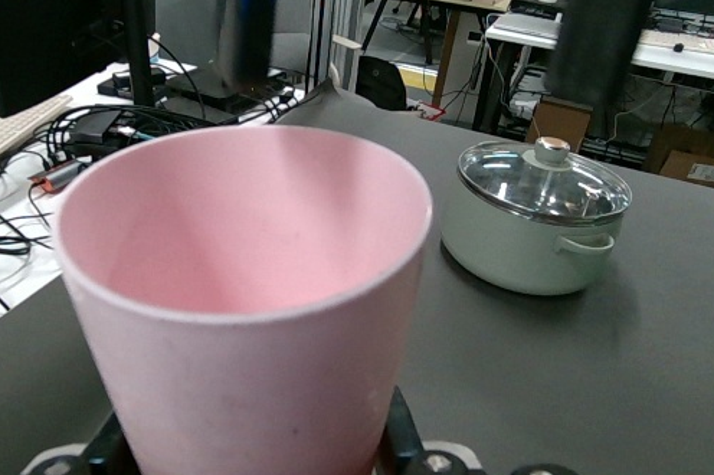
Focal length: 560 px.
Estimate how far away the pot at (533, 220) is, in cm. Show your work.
True span ≈ 21.3 cm
Edges: (458, 185), (614, 246)
Span in pixels = sqrt((614 - 458)^2 + (246 - 185)^2) = 168 px
Depth = focal length * true span / span in pixels = 560 * 21.3 / 168 = 71.0 cm
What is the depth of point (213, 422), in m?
0.092
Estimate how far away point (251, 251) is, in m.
0.149
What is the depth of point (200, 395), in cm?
8.7
